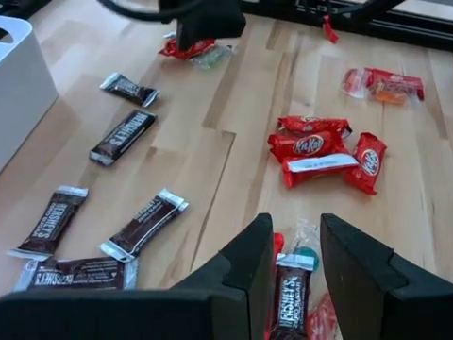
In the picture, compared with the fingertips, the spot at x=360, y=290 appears lower.
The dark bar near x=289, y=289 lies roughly 5.9 inches from the fingertips.
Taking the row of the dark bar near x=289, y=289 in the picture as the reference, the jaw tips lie above it.
